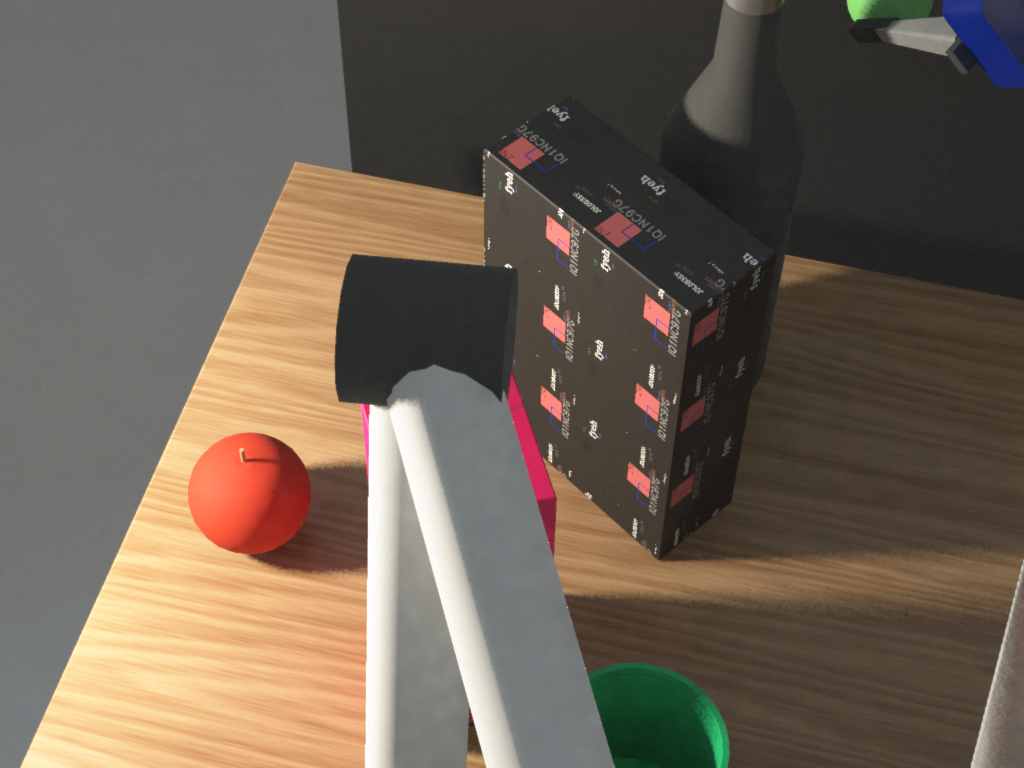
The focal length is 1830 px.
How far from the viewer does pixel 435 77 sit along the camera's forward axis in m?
1.309

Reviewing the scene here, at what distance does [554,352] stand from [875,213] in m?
0.412

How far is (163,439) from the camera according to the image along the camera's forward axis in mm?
2167

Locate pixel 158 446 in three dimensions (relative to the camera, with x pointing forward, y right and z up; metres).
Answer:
(2.161, -0.418, -0.074)

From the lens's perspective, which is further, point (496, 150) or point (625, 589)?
point (625, 589)

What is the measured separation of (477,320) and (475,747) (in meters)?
0.406

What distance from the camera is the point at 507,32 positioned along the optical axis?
1.259m

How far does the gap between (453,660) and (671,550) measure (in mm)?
361

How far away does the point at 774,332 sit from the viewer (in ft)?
3.707

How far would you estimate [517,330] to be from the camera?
3.296 feet

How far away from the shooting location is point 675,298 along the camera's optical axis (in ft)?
2.830

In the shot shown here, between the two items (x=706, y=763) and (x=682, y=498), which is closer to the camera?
(x=706, y=763)

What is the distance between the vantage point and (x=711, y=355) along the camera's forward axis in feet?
2.960

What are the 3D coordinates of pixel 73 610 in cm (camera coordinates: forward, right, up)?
(202.4, -48.5, -25.1)

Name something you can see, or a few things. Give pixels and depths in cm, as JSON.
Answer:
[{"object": "box", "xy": [626, 320], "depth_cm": 90.6}]

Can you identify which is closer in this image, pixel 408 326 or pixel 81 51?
pixel 408 326

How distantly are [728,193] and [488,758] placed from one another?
1.441 feet

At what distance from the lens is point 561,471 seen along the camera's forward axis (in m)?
1.061
